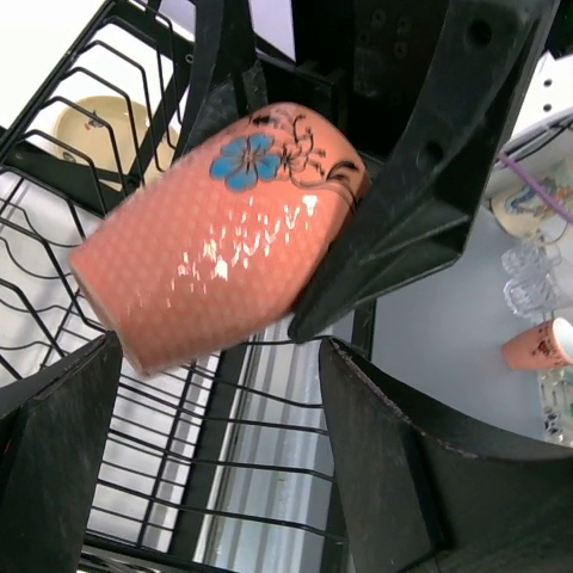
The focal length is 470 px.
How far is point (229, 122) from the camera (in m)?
0.210
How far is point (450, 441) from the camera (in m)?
0.068
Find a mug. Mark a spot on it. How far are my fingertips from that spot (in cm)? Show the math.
Where the fingertips would meet: at (218, 345), depth ≈ 14.9 cm
Mug: at (210, 251), depth ≈ 15.4 cm
Ahead = object depth − fingertip depth = 15.4 − 14.9 = 0.5 cm
Right of the fingertips ≈ -0.3 cm
Down from the fingertips ≈ -3.0 cm
Total distance = √(ahead² + right² + down²) = √(0.5² + (-0.3)² + (-3.0)²) = 3.1 cm
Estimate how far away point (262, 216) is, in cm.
15.7
